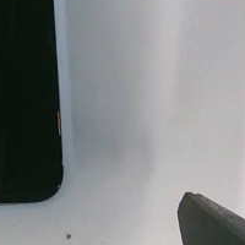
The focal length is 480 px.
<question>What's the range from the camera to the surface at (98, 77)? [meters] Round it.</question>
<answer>0.16</answer>
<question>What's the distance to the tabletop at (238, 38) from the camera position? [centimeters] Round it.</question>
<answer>16</answer>
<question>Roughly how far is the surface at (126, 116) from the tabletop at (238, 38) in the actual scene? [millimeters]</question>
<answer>44</answer>
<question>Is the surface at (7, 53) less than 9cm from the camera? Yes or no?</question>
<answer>No</answer>
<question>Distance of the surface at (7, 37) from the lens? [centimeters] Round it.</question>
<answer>15</answer>
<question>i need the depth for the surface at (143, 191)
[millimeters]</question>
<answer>174</answer>
